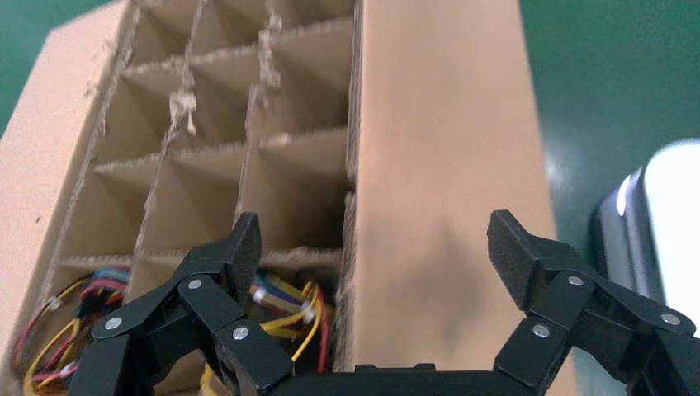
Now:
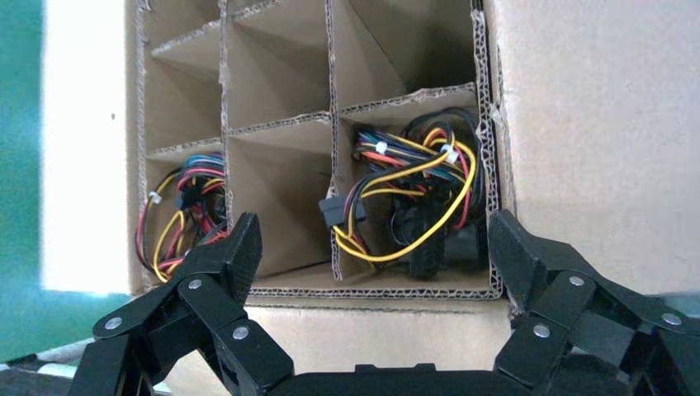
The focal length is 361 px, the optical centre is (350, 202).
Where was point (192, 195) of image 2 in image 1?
[95, 304]
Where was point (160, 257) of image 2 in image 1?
[38, 368]
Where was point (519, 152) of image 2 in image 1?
[361, 319]
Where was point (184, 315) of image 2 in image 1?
on the gripper
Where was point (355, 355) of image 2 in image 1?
out of view
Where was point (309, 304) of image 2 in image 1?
out of view
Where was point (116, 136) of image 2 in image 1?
[35, 238]
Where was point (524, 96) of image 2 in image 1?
[371, 273]
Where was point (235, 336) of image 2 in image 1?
on the gripper
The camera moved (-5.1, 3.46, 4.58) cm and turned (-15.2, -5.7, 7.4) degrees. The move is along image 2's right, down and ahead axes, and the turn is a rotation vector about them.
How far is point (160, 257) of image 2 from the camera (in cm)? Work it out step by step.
Match in image 1: (38, 368)
Lens distortion: small
Corrected for the turn = (38, 368) rotated by (15.2, 5.7, -7.4) degrees = (133, 285)
Parallax in y = 285 − 257 = 28 px
Pixels from centre = 285 − 202 = 83 px
Depth = (focal length × move down − pixels from centre × move ahead) ÷ parallax = (361 × 3.46 − 83 × 4.58) ÷ 28 = (1249.06 − 380.14) ÷ 28 = 868.92 ÷ 28 = 31.0 cm
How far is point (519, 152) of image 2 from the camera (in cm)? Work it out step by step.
Match in image 1: (361, 319)
Lens distortion: small
Corrected for the turn = (361, 319) rotated by (15.2, 5.7, -7.4) degrees = (404, 216)
Parallax in x = 404 − 519 = -115 px
Pixels from centre = 404 − 350 = 54 px
Depth = (focal length × move right − pixels from centre × move ahead) ÷ parallax = (361 × (-5.1) − 54 × 4.58) ÷ (-115) = (-1841.1 − 247.32) ÷ (-115) = -2088.42 ÷ (-115) = 18.2 cm
